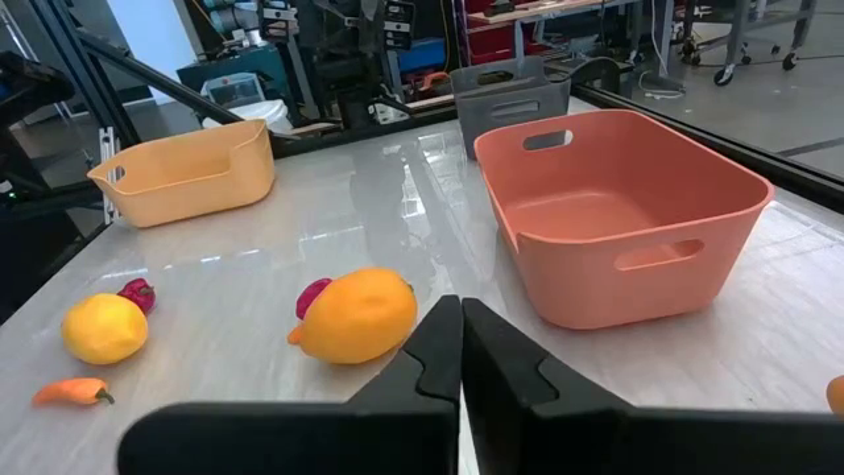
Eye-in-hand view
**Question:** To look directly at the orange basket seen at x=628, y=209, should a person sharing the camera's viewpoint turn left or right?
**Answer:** right

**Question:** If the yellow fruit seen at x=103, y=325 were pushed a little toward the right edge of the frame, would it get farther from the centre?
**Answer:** no

